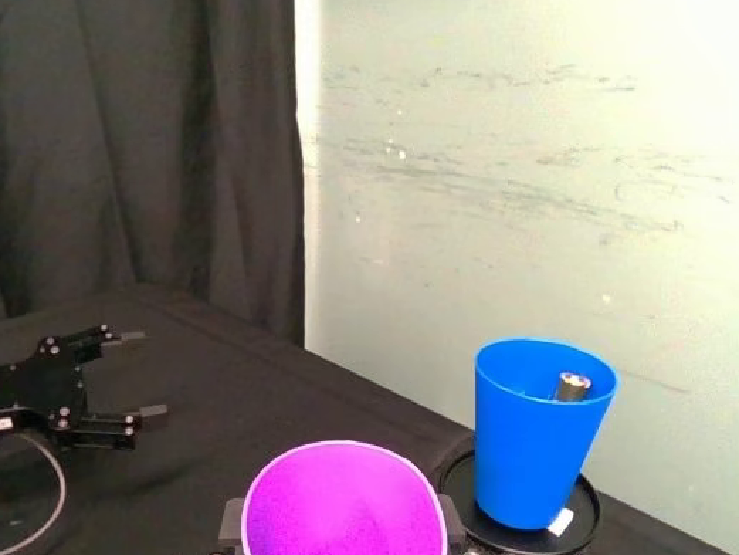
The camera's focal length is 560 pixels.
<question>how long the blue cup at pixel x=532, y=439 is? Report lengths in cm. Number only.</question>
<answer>9.3</answer>
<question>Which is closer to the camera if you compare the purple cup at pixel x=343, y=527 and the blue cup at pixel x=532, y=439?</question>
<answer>purple cup</answer>
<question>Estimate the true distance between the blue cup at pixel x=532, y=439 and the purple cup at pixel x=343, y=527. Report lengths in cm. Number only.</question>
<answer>12.0</answer>
